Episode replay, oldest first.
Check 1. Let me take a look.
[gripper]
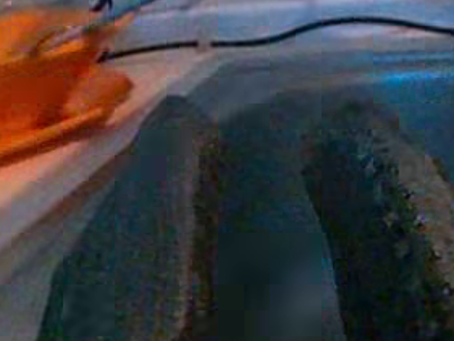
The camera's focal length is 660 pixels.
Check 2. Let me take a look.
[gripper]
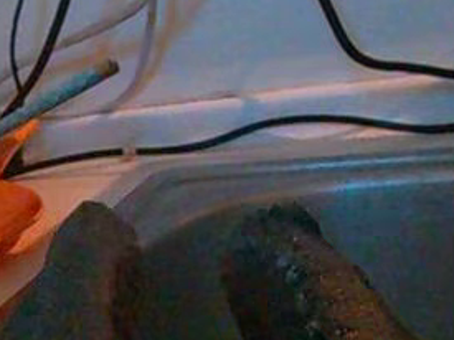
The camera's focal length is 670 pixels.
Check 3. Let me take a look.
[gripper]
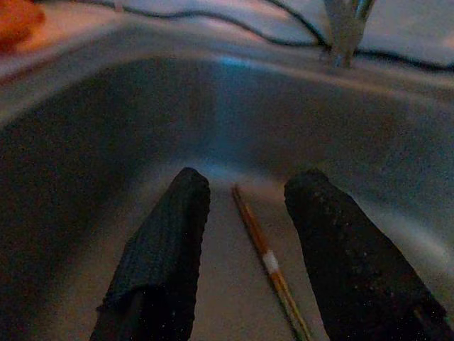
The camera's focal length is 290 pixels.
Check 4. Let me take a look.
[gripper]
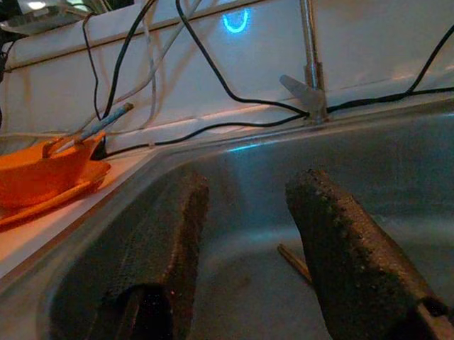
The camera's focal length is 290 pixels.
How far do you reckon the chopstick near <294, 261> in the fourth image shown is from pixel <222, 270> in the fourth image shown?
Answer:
Around 0.107 meters, point to point.
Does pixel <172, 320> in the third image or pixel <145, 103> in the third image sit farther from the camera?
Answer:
Pixel <145, 103> in the third image lies farther out.
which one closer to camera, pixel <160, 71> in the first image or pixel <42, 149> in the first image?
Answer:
pixel <42, 149> in the first image
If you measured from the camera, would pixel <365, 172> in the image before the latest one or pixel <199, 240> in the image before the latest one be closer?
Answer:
Pixel <199, 240> in the image before the latest one is closest.
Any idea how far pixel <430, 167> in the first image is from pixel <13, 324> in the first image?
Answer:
I get 0.184 meters.
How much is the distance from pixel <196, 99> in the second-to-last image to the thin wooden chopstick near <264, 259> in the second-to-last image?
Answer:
I'd say 0.203 meters.
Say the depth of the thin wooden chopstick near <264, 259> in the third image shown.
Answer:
The thin wooden chopstick near <264, 259> in the third image shown sits about 0.325 meters away.
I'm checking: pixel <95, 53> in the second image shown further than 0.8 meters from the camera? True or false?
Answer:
False
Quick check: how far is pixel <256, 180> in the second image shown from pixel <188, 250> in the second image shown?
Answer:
They're about 0.075 meters apart.
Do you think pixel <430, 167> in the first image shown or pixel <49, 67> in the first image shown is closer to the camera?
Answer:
Pixel <430, 167> in the first image shown.
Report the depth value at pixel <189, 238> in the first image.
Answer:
The camera is 0.069 meters from pixel <189, 238> in the first image.
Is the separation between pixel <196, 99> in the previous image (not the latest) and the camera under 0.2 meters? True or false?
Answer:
False
